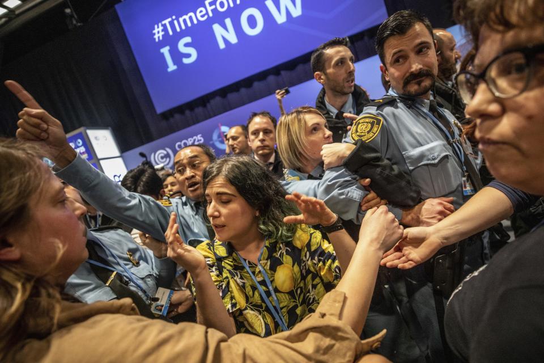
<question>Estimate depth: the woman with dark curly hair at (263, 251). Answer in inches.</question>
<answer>About 51.5 inches</answer>
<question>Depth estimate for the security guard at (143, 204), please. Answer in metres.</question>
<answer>About 1.682 metres</answer>
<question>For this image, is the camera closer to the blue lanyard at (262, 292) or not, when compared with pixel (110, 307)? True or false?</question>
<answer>False</answer>
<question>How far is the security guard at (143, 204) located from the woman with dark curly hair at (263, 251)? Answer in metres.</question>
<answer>About 0.607 metres</answer>
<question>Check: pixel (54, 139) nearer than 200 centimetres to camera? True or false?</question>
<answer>True</answer>
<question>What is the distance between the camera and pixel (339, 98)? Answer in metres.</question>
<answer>About 2.055 metres</answer>
